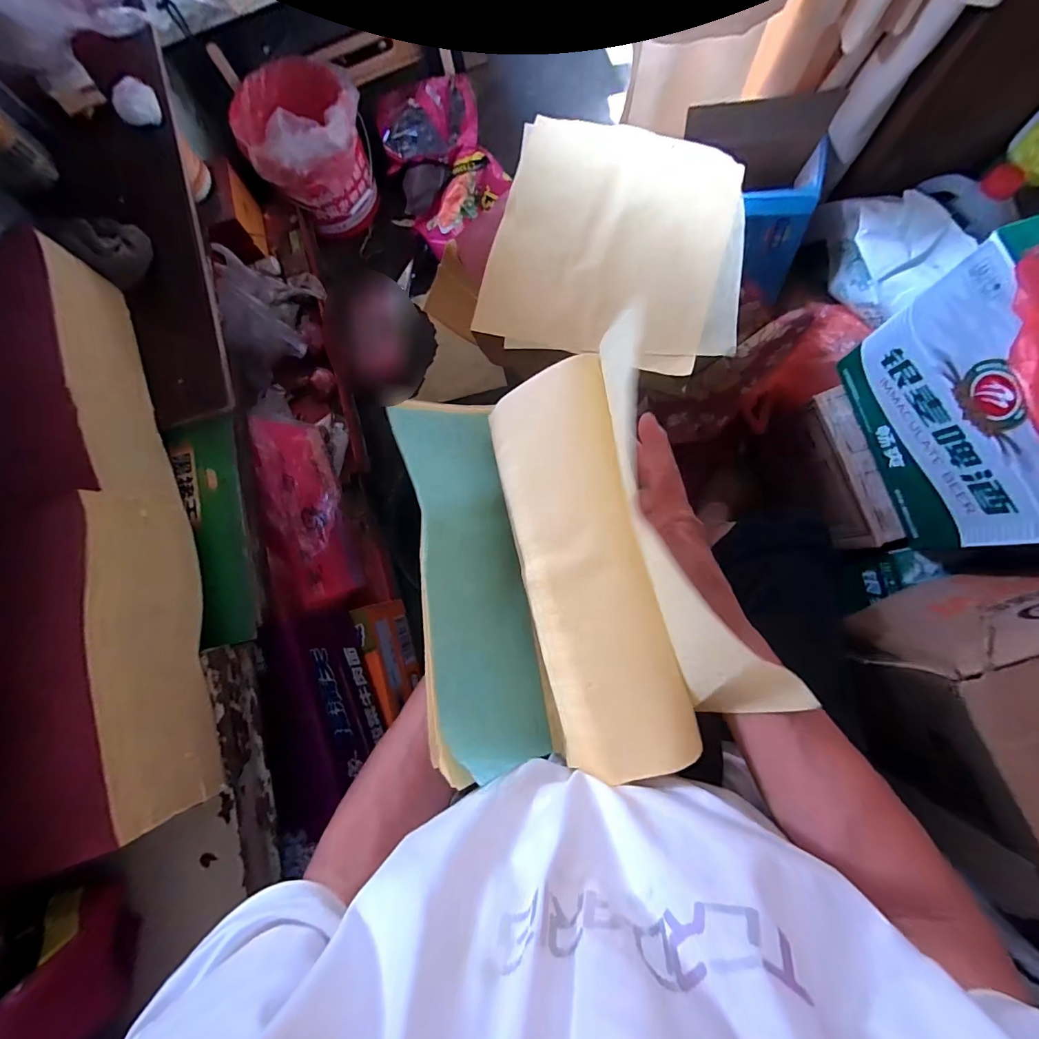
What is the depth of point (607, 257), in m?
0.542
